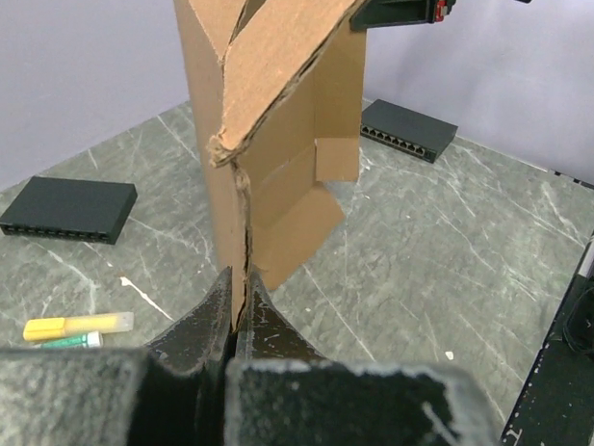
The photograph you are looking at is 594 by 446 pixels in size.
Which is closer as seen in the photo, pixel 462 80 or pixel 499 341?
pixel 499 341

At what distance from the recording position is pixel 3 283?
480 mm

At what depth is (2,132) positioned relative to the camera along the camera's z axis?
57.0 centimetres

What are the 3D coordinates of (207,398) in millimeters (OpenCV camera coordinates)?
(-11, 21, 49)

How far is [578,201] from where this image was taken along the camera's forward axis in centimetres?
67.2

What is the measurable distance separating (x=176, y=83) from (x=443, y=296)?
0.609 metres

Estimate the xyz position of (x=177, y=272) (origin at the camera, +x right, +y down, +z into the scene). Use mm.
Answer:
(-151, 62, 514)

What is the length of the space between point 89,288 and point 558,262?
0.607 meters

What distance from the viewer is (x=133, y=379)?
0.033 meters

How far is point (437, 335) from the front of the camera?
0.480m

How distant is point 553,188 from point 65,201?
0.741 m

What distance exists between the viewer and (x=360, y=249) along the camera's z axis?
22.27 inches

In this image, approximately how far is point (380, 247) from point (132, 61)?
51.5 centimetres

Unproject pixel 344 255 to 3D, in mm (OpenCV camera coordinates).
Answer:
(61, 43, 554)

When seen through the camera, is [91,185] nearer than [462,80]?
Yes

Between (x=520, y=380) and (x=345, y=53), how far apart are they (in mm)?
395

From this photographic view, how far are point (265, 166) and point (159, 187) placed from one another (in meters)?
0.231

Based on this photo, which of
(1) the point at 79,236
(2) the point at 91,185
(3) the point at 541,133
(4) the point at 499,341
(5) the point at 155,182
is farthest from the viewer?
(3) the point at 541,133

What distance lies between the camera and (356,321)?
1.588 ft

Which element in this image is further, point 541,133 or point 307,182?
point 541,133

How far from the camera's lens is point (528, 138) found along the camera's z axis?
0.765 meters

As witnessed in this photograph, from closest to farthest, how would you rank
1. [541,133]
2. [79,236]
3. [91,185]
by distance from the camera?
[79,236]
[91,185]
[541,133]

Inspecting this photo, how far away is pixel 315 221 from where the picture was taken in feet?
1.851
